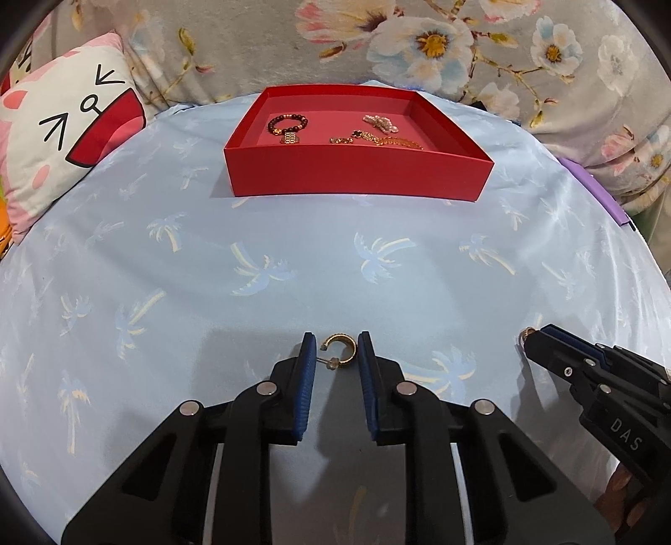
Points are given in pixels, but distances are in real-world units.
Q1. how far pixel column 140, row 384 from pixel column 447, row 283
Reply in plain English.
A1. The 3D distance between pixel column 140, row 384 and pixel column 447, row 283 comes to 201 mm.

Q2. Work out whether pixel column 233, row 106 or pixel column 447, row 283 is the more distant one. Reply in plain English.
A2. Of pixel column 233, row 106 and pixel column 447, row 283, the one with the larger depth is pixel column 233, row 106.

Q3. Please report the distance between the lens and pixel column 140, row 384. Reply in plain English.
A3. Looking through the camera, pixel column 140, row 384 is about 102 mm away.

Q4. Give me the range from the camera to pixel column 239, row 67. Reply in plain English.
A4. The distance between the camera and pixel column 239, row 67 comes out to 364 mm.

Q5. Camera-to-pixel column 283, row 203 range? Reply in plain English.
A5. Looking through the camera, pixel column 283, row 203 is about 207 mm away.

